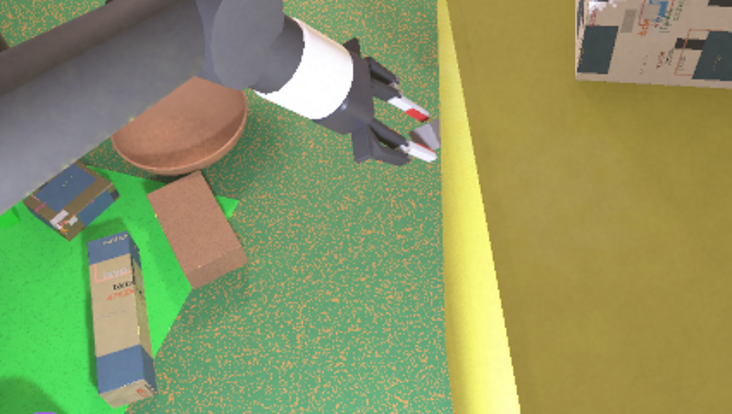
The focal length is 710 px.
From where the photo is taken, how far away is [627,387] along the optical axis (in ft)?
0.70

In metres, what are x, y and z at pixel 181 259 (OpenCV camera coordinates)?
(-0.201, 0.058, 0.792)

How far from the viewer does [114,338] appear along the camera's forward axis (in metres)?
0.74

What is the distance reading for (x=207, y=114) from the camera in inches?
37.92

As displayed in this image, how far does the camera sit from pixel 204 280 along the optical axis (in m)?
0.81

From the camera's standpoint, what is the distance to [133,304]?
29.90 inches

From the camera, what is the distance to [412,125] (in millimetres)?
922

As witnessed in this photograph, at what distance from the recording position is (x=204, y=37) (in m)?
0.42

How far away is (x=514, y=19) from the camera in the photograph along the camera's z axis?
31.7 cm

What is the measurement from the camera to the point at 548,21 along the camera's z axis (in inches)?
12.38
